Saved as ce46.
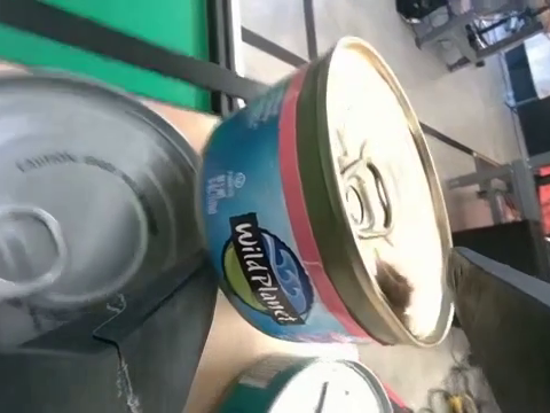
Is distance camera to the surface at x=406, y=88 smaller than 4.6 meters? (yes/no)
yes

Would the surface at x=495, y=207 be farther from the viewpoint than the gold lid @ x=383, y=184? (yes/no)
yes

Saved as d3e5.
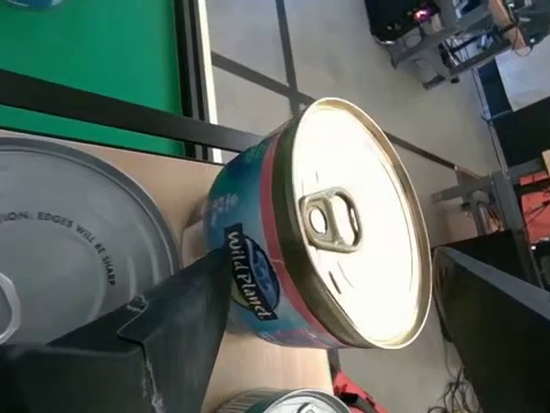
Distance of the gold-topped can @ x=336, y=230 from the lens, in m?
0.12

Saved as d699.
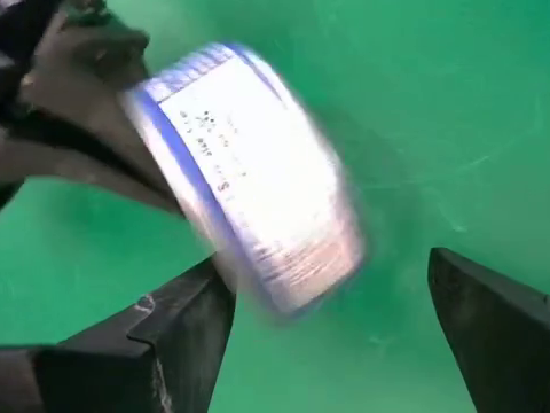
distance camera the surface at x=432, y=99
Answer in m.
0.14

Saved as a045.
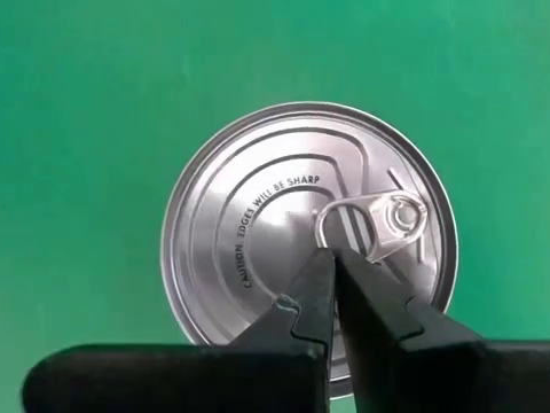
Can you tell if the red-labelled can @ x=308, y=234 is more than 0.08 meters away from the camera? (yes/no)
yes

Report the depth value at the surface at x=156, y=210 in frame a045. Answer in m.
0.14

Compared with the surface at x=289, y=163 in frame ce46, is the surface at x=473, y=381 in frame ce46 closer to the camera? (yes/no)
no

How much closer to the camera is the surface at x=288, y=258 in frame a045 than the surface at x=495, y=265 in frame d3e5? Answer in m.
1.92

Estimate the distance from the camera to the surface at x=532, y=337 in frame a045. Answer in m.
0.12

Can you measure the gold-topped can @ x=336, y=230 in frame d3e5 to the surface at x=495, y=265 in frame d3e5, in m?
2.31

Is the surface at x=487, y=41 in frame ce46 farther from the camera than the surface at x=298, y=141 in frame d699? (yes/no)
yes

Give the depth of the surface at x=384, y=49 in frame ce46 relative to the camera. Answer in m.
2.39

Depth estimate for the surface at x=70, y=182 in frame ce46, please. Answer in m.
0.10

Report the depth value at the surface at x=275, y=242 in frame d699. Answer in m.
0.10

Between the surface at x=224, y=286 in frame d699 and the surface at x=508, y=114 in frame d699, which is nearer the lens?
surface at x=224, y=286 in frame d699

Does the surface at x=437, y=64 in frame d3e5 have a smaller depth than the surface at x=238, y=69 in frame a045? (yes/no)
no

